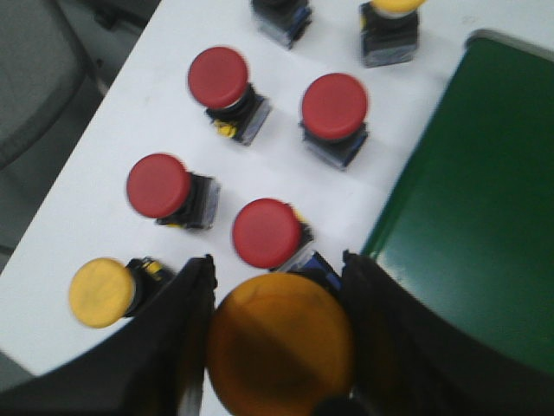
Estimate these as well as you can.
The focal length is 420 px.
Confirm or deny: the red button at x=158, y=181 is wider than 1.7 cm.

yes

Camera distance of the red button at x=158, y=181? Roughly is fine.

25 cm

